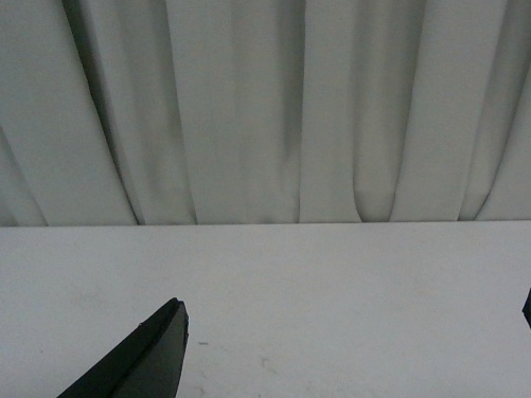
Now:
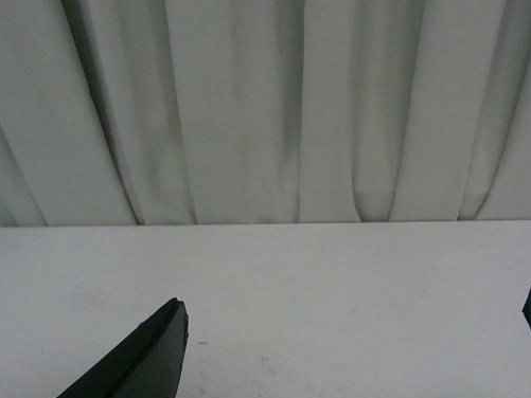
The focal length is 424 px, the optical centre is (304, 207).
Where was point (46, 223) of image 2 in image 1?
[45, 223]
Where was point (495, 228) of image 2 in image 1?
[496, 228]
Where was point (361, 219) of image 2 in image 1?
[362, 219]
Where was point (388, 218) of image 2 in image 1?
[389, 218]
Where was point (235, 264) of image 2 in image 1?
[236, 264]
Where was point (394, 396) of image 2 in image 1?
[395, 397]
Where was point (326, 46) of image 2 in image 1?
[328, 45]
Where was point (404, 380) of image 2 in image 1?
[405, 381]
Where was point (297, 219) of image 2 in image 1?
[297, 219]
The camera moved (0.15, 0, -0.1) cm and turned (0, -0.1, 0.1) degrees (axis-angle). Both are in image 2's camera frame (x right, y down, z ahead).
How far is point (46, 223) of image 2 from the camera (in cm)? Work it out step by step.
In image 1: (45, 223)
Lens distortion: small
Without the rotation = (45, 223) rotated by (0, 0.1, -0.1) degrees = (46, 223)
Parallax in x = 46 − 46 = 0 px, too small to triangulate
Depth ≈ 60.9 cm
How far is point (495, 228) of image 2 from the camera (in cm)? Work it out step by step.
In image 1: (496, 228)
Lens distortion: small
Without the rotation = (496, 228) rotated by (0, 0.1, -0.1) degrees = (497, 228)
Parallax in x = 497 − 495 = 2 px, too small to triangulate
Depth ≈ 59.7 cm
